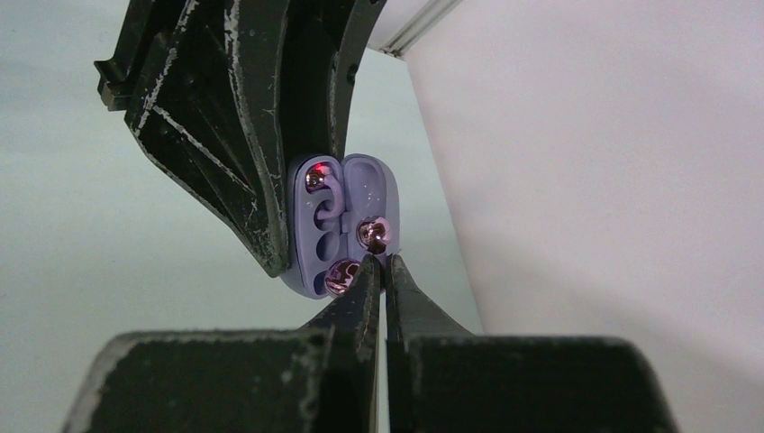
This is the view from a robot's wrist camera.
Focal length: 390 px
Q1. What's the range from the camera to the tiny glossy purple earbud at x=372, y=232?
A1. 0.14 meters.

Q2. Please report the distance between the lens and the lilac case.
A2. 0.16 meters.

